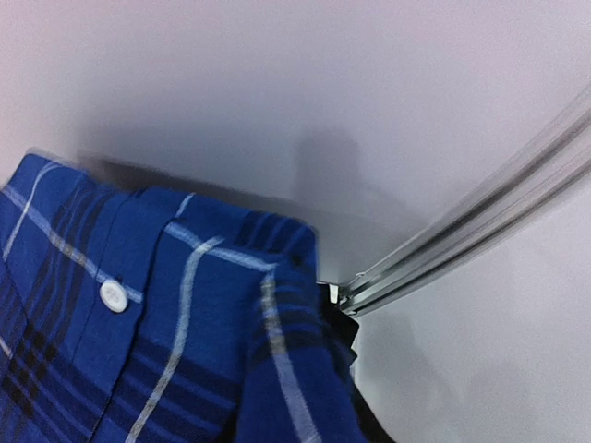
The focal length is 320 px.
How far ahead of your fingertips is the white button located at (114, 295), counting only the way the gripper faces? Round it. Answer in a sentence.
Along the gripper's pointing direction, the white button located at (114, 295) lies ahead of the fingertips by 4 centimetres.

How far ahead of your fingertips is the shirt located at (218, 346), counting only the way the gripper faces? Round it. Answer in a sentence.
Along the gripper's pointing direction, the shirt located at (218, 346) lies ahead of the fingertips by 3 centimetres.

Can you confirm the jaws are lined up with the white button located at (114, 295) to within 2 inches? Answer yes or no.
No.

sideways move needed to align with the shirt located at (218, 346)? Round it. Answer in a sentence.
The horizontal offset in the image from the tool tip to the shirt located at (218, 346) is 4 centimetres left.

